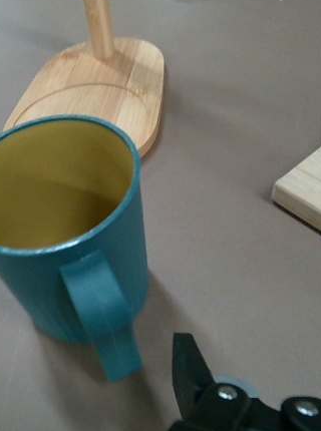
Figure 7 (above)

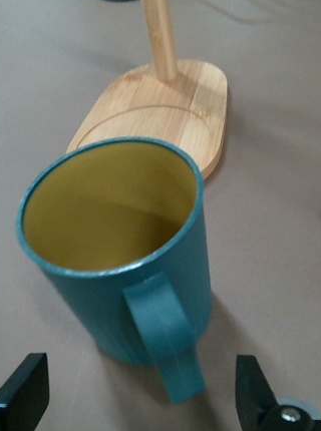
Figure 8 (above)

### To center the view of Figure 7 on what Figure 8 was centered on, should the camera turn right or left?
left

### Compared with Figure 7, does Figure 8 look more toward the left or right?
left

